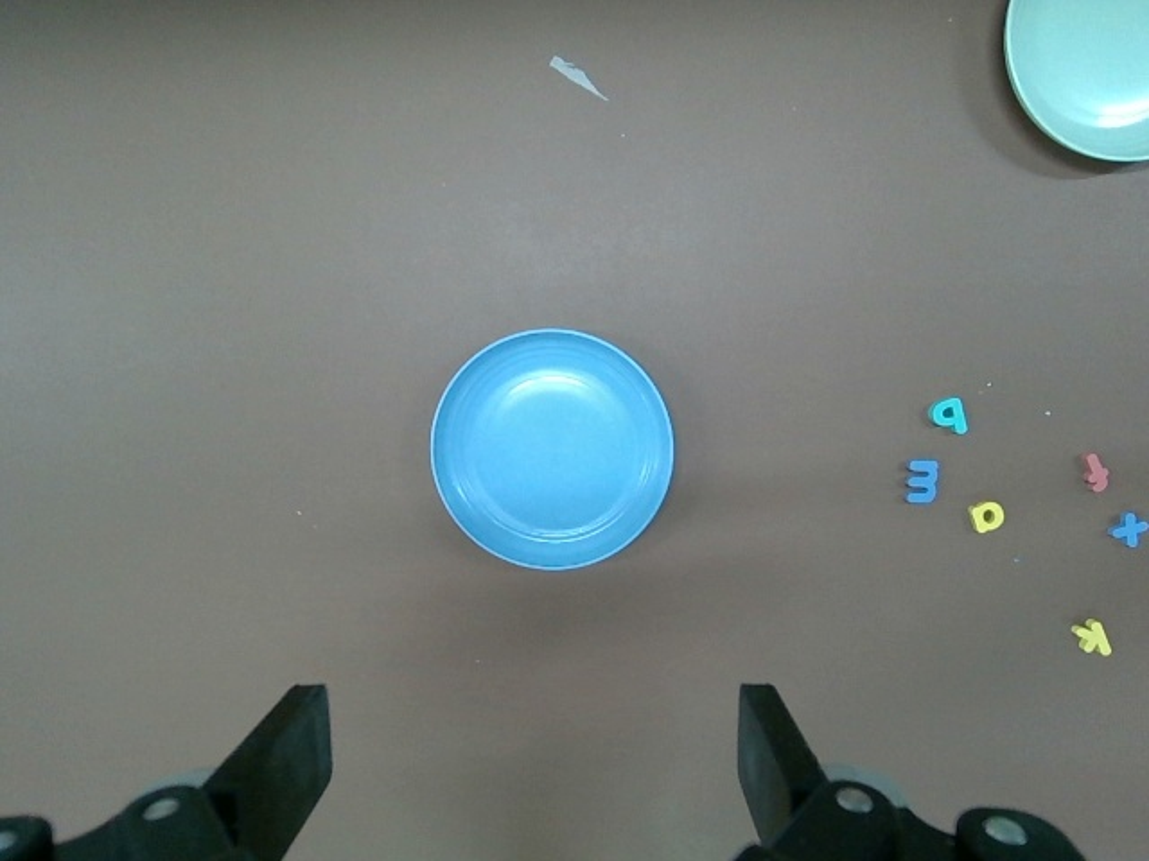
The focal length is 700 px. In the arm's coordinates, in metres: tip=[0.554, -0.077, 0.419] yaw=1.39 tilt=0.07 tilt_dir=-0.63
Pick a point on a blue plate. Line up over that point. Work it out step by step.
Blue plate: pixel (552, 440)
Where the gripper would land: (583, 437)
Offset right in the image ≈ -0.026 m
Offset up in the image ≈ -0.002 m
Image right, in the arm's axes = (cos(yaw), sin(yaw)) = (cos(1.39), sin(1.39)) = (0.180, 0.984)
Image up, in the arm's axes = (-sin(yaw), cos(yaw)) = (-0.984, 0.180)
Move = offset right × image right + offset up × image up = -0.026 × (0.180, 0.984) + (-0.002) × (-0.984, 0.180) = (-0.003, -0.026) m
Target = tip + move = (0.554, -0.077) + (-0.003, -0.026) = (0.551, -0.103) m
Length of the move = √((-0.003)² + (-0.026)²) = 0.026 m
Lined up before moving (within 0.02 m)? 0.026 ≥ 0.02, so no
